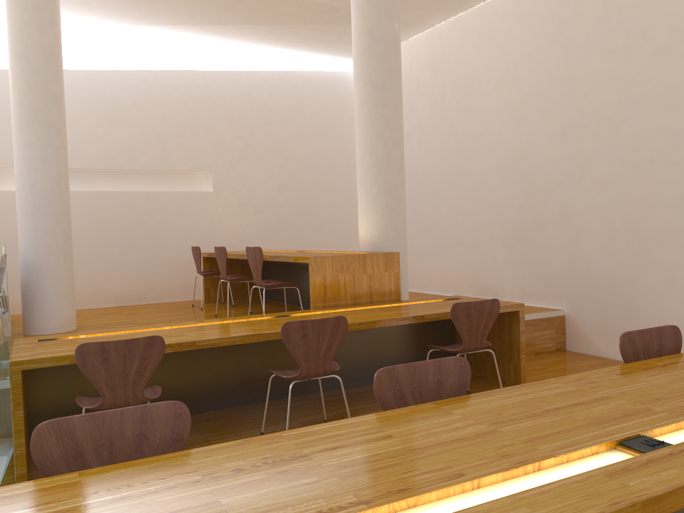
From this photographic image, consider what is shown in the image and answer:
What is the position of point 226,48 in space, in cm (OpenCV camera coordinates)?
(-150, -270, 769)

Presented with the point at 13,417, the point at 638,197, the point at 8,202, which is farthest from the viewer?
the point at 8,202

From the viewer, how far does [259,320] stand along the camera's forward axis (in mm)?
3796

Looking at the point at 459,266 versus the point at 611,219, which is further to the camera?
the point at 459,266

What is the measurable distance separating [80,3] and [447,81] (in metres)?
4.02

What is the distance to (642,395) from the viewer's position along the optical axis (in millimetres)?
1816

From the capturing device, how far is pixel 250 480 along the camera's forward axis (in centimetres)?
128

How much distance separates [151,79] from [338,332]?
5344mm

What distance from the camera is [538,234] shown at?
18.7ft

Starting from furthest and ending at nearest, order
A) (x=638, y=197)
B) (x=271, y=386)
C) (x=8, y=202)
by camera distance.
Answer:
(x=8, y=202) > (x=638, y=197) > (x=271, y=386)

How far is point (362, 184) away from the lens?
5154 millimetres

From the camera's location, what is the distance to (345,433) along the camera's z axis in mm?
1571

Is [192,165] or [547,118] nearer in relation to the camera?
[547,118]

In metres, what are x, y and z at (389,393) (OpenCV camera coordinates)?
(0.15, 0.44, 1.91)

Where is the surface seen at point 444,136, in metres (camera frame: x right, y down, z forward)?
(1.20, -1.40, 6.91)

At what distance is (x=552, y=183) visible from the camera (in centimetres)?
551

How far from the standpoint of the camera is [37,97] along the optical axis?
5006 mm

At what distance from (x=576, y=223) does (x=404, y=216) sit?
1552 millimetres

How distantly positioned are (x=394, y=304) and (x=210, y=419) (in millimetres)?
1547

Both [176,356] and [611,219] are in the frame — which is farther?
[611,219]

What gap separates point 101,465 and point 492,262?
17.3 feet

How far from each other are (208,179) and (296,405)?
4.56 meters

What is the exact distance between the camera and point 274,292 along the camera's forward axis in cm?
703
